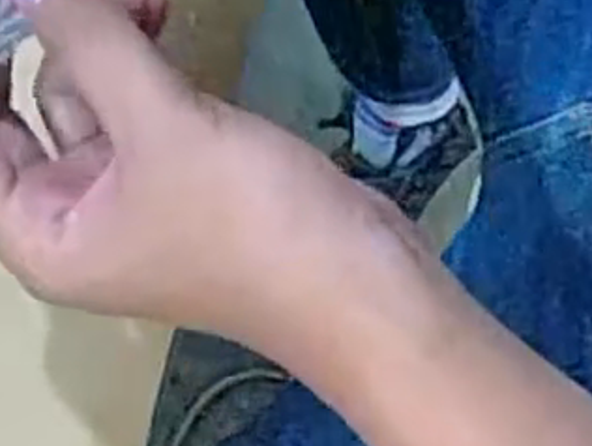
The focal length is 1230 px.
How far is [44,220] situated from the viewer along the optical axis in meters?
0.32

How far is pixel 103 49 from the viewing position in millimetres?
315

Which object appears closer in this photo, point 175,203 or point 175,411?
point 175,203

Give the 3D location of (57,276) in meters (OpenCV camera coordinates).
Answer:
(-0.064, 0.014, 0.324)

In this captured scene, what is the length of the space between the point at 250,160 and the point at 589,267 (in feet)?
0.50

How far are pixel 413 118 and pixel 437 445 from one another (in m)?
0.67

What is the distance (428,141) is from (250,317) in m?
0.67

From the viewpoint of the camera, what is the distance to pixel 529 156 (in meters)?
0.45

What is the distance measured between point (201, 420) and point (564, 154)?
162 millimetres

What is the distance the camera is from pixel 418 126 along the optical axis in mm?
973

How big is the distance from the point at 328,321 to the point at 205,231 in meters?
0.04

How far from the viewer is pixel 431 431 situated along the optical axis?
313 millimetres

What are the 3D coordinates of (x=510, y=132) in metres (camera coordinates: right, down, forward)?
(0.078, -0.033, 0.456)

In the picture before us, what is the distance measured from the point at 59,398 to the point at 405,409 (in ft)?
0.64

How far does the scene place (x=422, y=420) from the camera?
314 millimetres

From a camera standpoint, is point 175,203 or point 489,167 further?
point 489,167

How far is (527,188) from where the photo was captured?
1.463 feet

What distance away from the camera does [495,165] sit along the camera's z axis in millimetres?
465

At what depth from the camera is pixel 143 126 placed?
1.032 feet

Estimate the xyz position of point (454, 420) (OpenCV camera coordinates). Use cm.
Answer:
(4.0, 5.0, 31.2)
